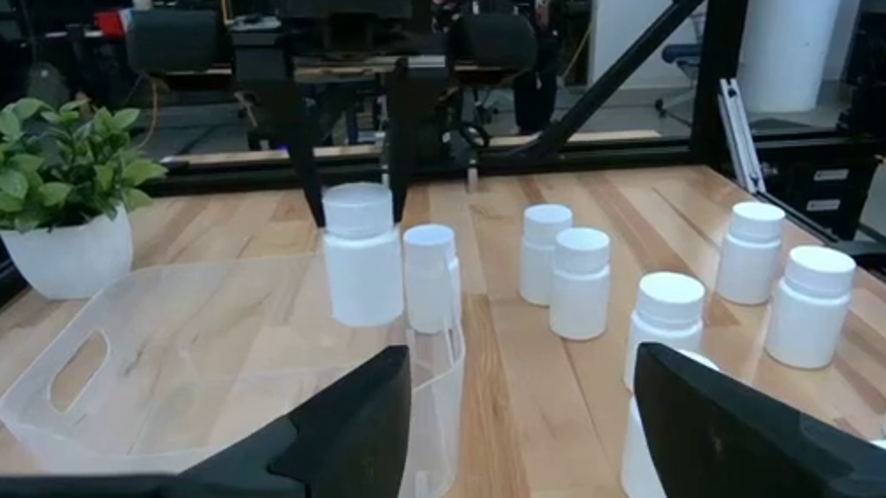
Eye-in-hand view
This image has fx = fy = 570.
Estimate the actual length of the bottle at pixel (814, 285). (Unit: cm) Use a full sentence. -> Judging from the image, the bottle at pixel (814, 285) is about 7.7 cm long.
